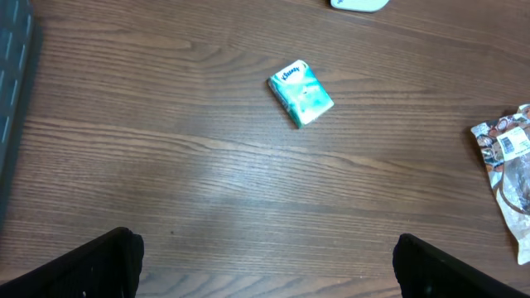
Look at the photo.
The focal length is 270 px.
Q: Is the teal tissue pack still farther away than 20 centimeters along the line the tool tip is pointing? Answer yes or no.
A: yes
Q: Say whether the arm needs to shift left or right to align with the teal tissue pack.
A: right
